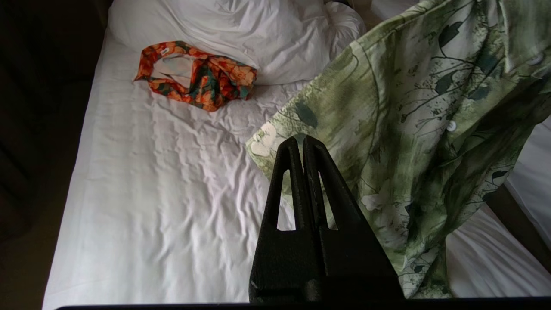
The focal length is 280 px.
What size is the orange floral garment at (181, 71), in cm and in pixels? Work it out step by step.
Actual size ~ 46.8 cm
Edges: (140, 57), (250, 96)
Size in the image = sqrt((250 - 140)**2 + (96 - 57)**2) = 117 px
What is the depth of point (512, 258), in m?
0.710
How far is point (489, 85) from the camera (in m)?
0.230
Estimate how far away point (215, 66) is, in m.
1.009
